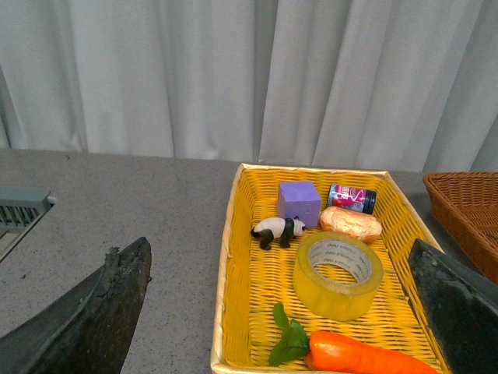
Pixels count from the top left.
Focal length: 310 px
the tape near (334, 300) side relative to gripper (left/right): right
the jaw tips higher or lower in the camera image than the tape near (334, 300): higher
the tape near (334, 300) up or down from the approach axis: down
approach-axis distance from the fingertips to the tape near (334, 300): 17.5 cm
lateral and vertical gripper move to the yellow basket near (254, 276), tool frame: left 0.1 cm; down 25.6 cm
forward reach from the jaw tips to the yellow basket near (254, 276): 24.1 cm
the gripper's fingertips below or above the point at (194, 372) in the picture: above
